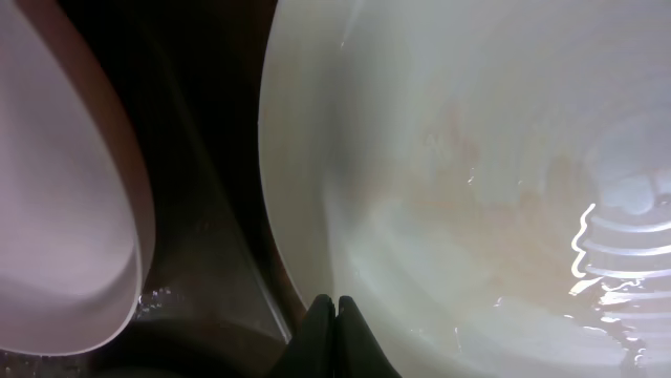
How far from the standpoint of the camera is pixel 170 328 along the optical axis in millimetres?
151

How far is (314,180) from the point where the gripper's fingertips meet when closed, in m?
0.04

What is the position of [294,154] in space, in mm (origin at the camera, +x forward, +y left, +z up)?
(105, 12, 10)

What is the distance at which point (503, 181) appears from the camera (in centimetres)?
9.7

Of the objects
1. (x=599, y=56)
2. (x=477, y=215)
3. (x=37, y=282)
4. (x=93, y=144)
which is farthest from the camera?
(x=37, y=282)

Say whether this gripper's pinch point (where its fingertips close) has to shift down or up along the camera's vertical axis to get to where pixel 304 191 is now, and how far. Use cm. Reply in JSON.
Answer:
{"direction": "up", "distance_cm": 3.4}

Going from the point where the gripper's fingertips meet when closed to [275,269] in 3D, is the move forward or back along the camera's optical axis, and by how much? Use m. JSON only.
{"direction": "forward", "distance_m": 0.030}

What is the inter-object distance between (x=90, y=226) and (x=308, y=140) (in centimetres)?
10.5

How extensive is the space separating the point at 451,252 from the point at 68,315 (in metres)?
0.18

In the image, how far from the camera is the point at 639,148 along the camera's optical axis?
0.09m

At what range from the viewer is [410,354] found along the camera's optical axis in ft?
0.42

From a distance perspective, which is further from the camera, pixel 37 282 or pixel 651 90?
pixel 37 282

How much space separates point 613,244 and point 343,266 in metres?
0.08

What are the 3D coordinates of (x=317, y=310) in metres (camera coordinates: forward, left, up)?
(0.081, 0.004, -0.029)

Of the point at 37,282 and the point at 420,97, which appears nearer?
the point at 420,97

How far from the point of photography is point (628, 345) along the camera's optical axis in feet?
0.34

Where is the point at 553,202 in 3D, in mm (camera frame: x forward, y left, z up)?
(95, -62, -4)

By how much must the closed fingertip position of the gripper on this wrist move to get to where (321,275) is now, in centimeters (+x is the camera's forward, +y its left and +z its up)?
(2.6, 0.4, 0.4)

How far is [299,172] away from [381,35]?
1.81 inches

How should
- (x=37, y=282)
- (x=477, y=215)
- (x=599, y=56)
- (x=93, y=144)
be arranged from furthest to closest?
1. (x=37, y=282)
2. (x=93, y=144)
3. (x=477, y=215)
4. (x=599, y=56)

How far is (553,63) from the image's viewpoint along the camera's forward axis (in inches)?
3.19

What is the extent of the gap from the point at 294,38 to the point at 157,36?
0.156 ft

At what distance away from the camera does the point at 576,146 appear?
0.09 metres

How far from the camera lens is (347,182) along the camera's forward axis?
0.11 metres

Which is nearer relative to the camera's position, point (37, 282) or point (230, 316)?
point (230, 316)

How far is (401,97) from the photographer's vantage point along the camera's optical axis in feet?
0.31

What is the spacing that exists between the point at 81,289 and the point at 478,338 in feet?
0.58
